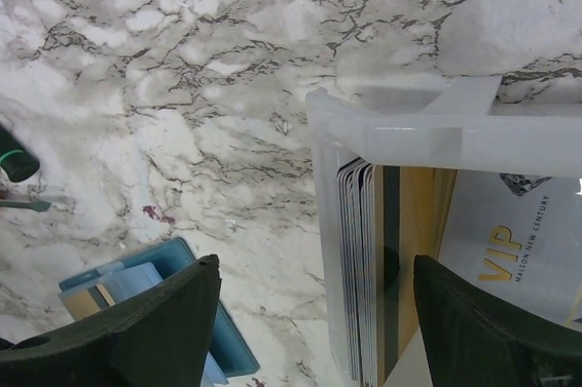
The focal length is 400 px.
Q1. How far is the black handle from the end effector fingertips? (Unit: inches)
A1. About 9.3 inches

